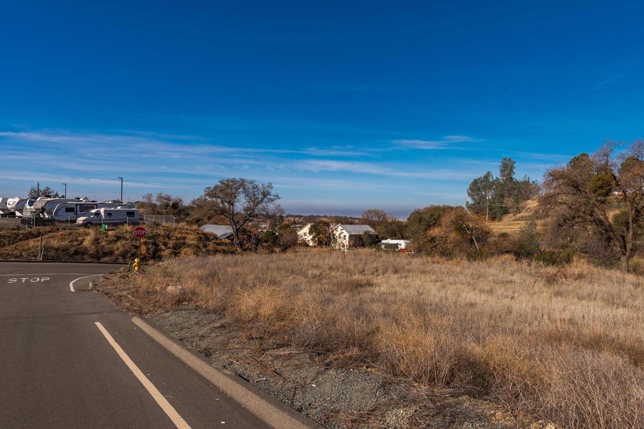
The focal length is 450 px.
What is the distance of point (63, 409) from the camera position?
5.05 metres

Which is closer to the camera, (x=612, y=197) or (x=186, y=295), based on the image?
(x=186, y=295)

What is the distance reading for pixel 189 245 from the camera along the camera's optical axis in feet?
148

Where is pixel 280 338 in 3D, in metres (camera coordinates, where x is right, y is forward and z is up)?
(-0.69, 7.50, -2.05)

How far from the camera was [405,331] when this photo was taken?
21.8 ft

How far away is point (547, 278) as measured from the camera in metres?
18.2

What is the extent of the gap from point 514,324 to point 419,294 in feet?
17.1

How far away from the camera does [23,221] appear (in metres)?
45.1

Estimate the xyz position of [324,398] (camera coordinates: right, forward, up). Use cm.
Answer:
(2, 506, -206)

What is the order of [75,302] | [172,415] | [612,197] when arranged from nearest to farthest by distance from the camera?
[172,415], [75,302], [612,197]

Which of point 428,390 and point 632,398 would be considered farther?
point 428,390

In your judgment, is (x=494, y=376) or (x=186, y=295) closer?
(x=494, y=376)

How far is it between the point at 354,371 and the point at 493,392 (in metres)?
1.74

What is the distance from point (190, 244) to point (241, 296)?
36507 mm

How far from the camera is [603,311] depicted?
1031 centimetres

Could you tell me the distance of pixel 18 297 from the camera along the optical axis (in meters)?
15.0

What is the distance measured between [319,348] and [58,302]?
10.8 metres

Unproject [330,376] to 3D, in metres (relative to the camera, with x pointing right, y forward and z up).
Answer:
(0.11, 5.71, -2.05)

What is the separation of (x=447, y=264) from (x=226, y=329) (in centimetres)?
2005

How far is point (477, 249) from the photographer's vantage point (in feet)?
115

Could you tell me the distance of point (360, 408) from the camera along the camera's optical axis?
466 cm

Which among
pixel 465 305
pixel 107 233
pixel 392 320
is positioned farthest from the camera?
pixel 107 233

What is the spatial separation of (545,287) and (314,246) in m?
44.4
